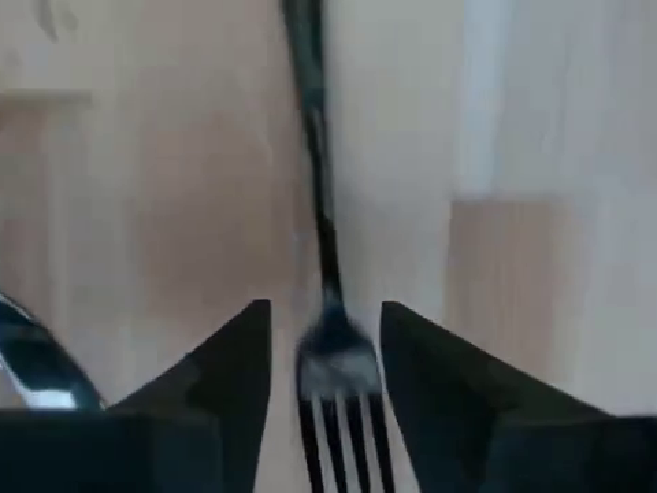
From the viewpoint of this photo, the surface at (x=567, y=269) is 0.14 m away.
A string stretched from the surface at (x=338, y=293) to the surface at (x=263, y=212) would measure 0.03 m.
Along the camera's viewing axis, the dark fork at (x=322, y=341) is 0.13 m out.
